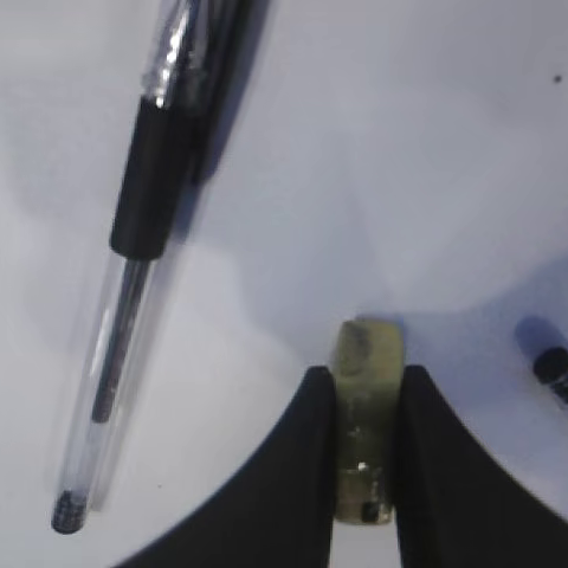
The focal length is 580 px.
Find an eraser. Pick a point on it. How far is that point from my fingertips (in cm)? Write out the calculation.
Where the fingertips would meet: at (362, 383), depth ≈ 12.1 cm
Eraser: at (368, 402), depth ≈ 10.3 cm
Ahead = object depth - fingertip depth = 10.3 - 12.1 = -1.8 cm
Right of the fingertips ≈ 0.1 cm
Down from the fingertips ≈ -0.1 cm
Straight-line distance = sqrt(ahead^2 + right^2 + down^2) = sqrt((-1.8)^2 + 0.1^2 + (-0.1)^2) = 1.8 cm
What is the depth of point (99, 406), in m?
0.132
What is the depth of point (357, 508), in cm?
10.9
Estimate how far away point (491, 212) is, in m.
0.109
